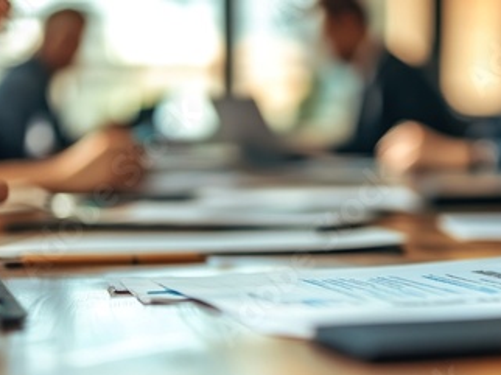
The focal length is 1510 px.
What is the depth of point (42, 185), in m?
1.420
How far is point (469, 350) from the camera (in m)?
0.742
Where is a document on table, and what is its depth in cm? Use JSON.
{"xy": [406, 294], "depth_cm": 80.6}
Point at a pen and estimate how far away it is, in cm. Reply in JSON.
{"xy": [103, 259], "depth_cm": 94.8}
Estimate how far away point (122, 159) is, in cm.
141.2
